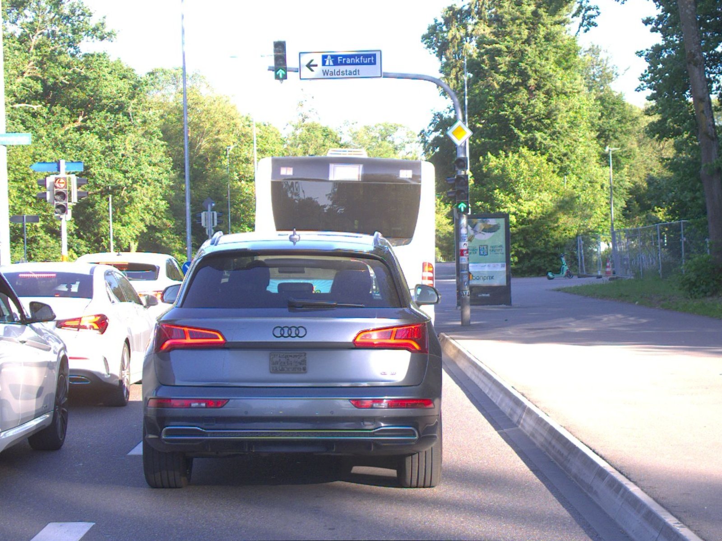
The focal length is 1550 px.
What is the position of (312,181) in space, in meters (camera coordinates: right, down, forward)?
(-0.66, -1.22, 21.12)

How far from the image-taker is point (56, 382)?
11041 mm

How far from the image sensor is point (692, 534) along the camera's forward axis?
7466mm

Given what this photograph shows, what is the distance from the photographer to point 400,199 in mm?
21109

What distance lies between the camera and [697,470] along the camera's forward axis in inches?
372

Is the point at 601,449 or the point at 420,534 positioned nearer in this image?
the point at 420,534

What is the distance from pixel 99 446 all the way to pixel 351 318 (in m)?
3.89

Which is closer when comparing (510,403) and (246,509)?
(246,509)

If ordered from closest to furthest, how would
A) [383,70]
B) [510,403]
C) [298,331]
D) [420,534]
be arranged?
[420,534] → [298,331] → [510,403] → [383,70]

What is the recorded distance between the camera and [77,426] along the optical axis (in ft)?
39.4

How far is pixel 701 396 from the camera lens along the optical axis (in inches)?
547

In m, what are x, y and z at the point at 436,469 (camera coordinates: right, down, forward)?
(0.45, 1.19, 9.34)

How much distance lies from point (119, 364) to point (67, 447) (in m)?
2.89

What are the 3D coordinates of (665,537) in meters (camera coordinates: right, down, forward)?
(1.54, 1.34, 7.83)

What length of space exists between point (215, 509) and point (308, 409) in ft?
3.12

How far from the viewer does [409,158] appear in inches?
835

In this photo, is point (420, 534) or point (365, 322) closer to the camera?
point (420, 534)

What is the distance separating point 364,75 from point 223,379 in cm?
2376

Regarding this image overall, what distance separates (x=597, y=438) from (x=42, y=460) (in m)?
4.04

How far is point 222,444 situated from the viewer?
8879mm

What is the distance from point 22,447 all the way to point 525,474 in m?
3.37

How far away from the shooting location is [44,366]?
1054 cm

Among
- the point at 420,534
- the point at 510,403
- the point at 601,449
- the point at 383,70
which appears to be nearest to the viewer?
the point at 420,534
